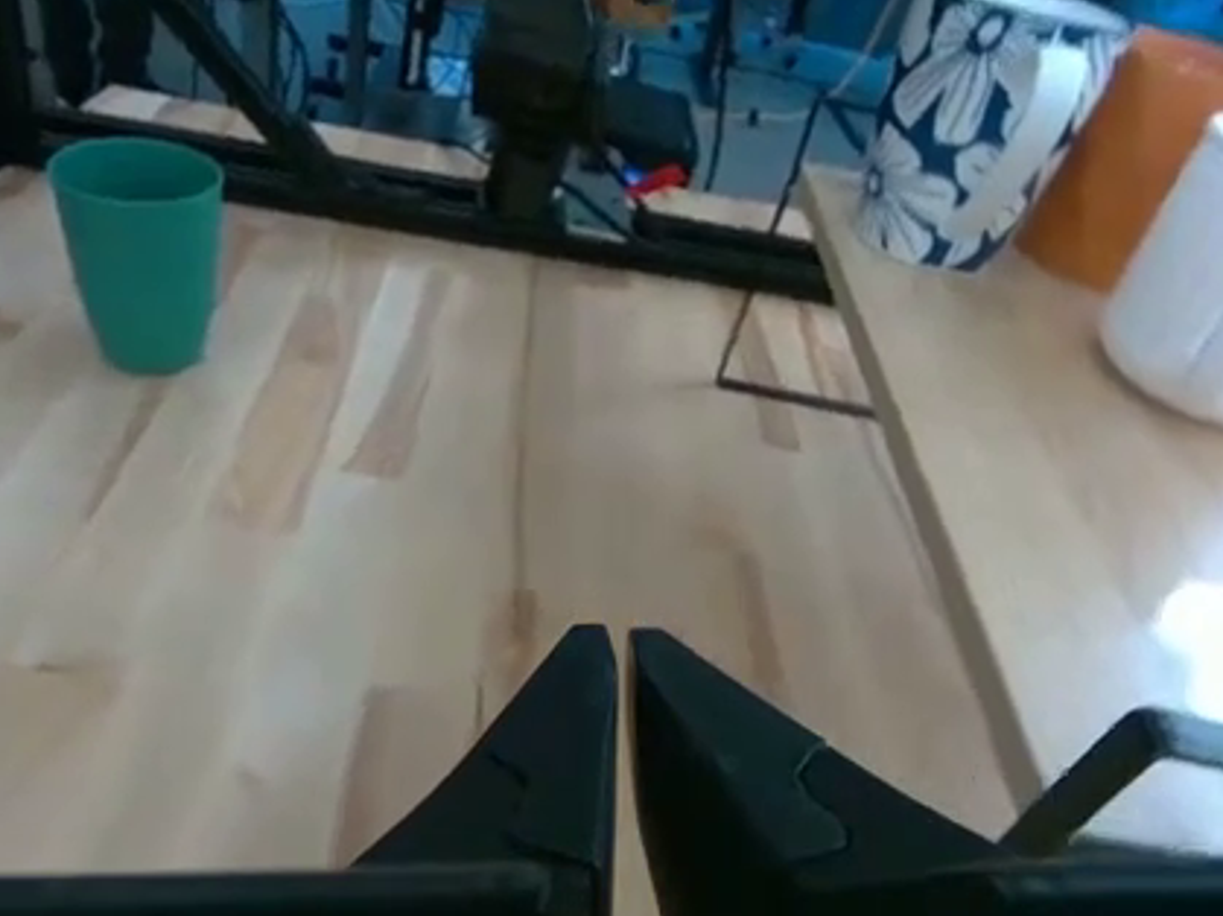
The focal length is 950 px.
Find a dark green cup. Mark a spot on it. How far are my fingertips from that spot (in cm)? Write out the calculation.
Where the fingertips would meet: at (641, 663), depth ≈ 10.9 cm
Dark green cup: at (129, 234), depth ≈ 43.8 cm
Ahead = object depth − fingertip depth = 43.8 − 10.9 = 32.9 cm
Right of the fingertips ≈ -20.5 cm
Down from the fingertips ≈ -14.2 cm
Distance = √(ahead² + right² + down²) = √(32.9² + (-20.5)² + (-14.2)²) = 41.3 cm
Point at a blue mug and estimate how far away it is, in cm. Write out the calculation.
Location: (1011, 51)
Edge pixels: (887, 95), (1064, 154)
Size in the image = √((1064 − 887)² + (154 − 95)²) = 187 px
Actual size ≈ 7.3 cm
Distance from the camera = focal length × actual size / size in the image = 950 × 7.3 / 187 = 37.1 cm
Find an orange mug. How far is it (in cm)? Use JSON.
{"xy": [1186, 80], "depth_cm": 37.6}
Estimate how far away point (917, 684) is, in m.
0.425
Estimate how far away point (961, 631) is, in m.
0.248
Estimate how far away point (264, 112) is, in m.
0.636
